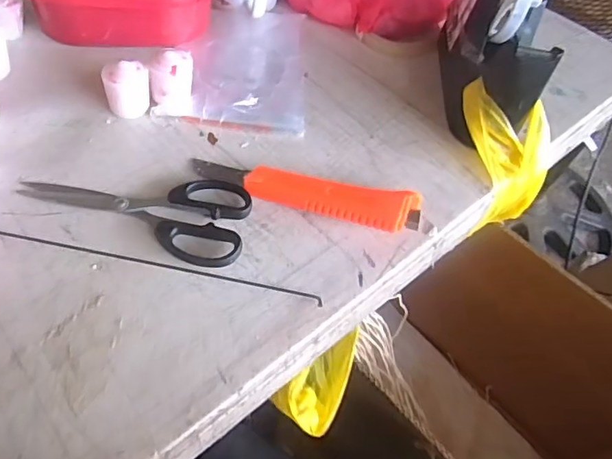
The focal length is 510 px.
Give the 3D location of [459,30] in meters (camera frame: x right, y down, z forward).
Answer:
(0.147, -0.194, 0.491)

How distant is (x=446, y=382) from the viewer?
87.5 cm

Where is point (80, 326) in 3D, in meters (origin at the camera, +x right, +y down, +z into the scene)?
(-0.144, 0.060, 0.324)

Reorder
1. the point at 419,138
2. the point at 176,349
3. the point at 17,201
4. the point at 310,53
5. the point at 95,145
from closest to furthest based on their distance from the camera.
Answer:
the point at 176,349, the point at 17,201, the point at 95,145, the point at 419,138, the point at 310,53

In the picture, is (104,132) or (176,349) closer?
(176,349)

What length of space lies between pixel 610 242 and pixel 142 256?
1404mm

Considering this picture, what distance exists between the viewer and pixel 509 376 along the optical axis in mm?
830

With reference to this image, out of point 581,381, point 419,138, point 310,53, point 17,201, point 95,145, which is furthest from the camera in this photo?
point 581,381

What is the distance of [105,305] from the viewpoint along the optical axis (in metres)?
0.334

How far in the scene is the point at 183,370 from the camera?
0.324 metres

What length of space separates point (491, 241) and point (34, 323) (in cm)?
54.5

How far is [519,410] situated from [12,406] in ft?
2.433

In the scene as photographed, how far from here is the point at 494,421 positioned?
0.859m

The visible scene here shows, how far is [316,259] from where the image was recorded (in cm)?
38.1

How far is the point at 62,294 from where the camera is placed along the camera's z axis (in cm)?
33.3

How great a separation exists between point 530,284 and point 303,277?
41.3cm

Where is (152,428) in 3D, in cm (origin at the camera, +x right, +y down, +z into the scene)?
(-8.9, 11.2, 30.5)

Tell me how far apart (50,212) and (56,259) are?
1.70 inches

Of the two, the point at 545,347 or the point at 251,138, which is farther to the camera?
the point at 545,347

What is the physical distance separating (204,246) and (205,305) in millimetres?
46

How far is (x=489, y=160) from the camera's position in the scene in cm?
45.2

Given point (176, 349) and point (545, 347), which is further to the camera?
point (545, 347)

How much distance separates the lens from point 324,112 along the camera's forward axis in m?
0.469
